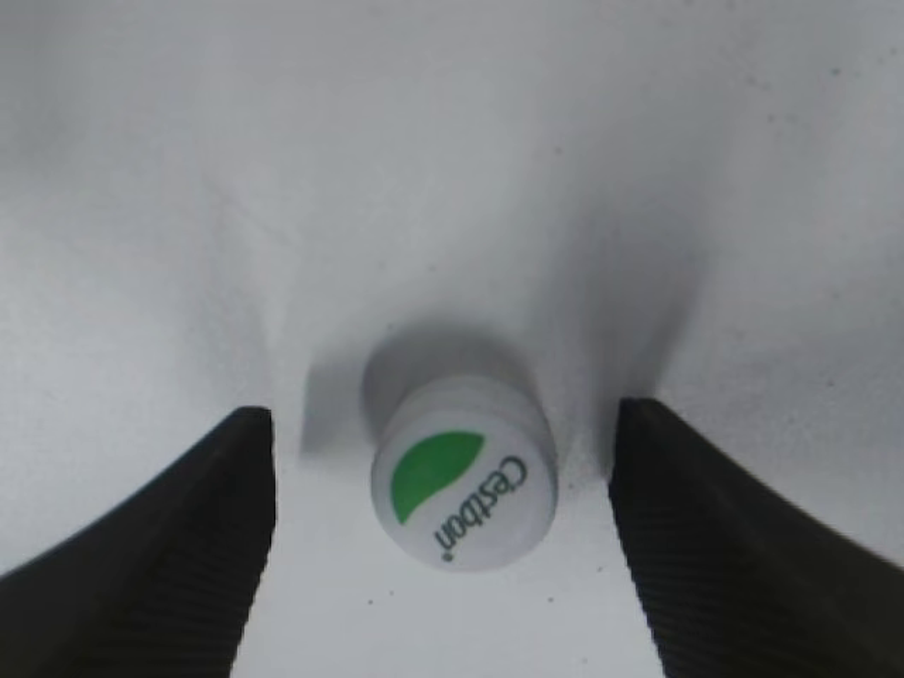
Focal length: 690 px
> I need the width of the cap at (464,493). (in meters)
approx. 0.029 meters
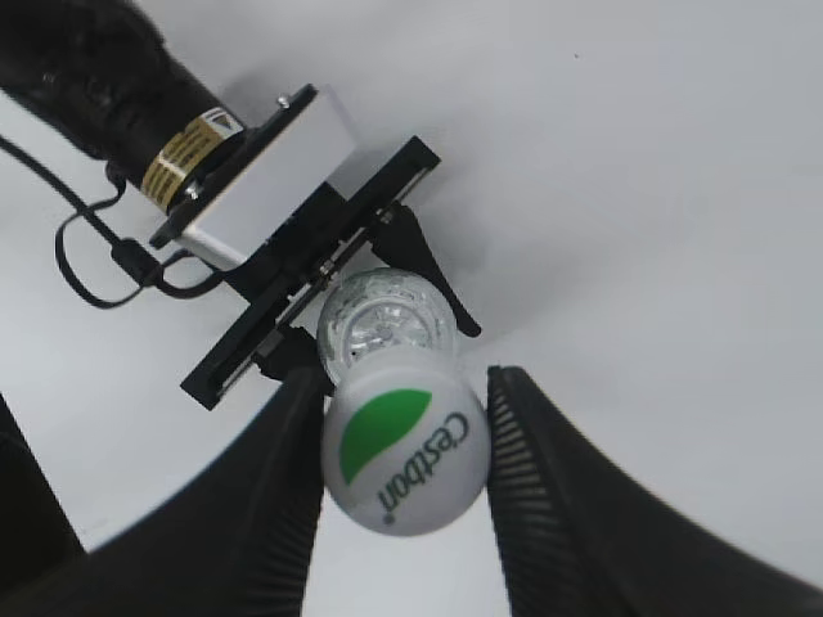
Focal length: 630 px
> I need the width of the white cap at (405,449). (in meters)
approx. 0.029 meters
